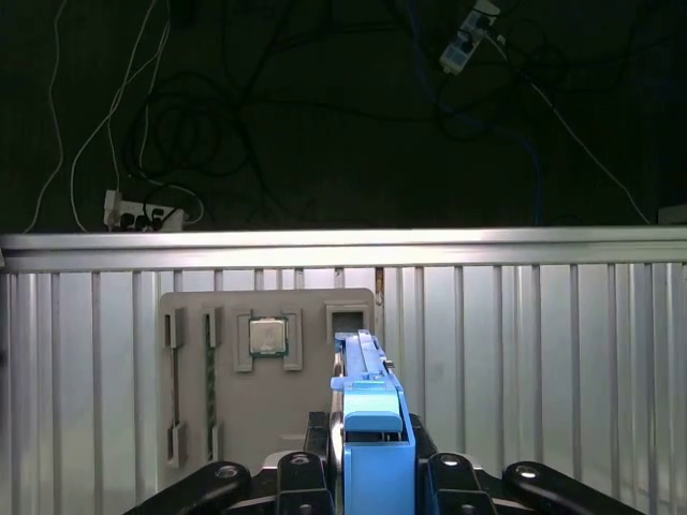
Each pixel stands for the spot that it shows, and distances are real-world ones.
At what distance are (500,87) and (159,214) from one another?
1.08 m

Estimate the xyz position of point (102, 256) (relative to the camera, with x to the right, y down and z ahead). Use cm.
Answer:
(-23.6, -0.6, 41.3)

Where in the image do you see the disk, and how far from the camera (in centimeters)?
(363, 371), 16.6 centimeters

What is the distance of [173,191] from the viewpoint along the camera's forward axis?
1243 millimetres

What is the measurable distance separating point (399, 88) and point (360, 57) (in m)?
0.15

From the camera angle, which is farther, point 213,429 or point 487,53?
point 487,53

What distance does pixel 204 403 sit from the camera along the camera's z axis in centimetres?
38.6

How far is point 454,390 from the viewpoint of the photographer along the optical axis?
425mm

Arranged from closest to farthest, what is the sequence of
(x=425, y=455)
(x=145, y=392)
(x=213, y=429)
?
(x=425, y=455), (x=213, y=429), (x=145, y=392)

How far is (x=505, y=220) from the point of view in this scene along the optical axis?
127.8 centimetres

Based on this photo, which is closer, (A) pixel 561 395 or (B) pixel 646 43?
(A) pixel 561 395

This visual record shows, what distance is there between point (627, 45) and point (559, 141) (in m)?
0.36

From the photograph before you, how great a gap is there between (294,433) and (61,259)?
28.5cm

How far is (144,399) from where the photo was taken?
41.4cm

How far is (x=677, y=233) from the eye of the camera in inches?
17.05

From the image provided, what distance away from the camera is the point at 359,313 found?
399 mm

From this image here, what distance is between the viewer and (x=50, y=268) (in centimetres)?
41.1

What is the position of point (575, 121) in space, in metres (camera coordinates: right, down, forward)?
(0.709, -0.432, 1.283)
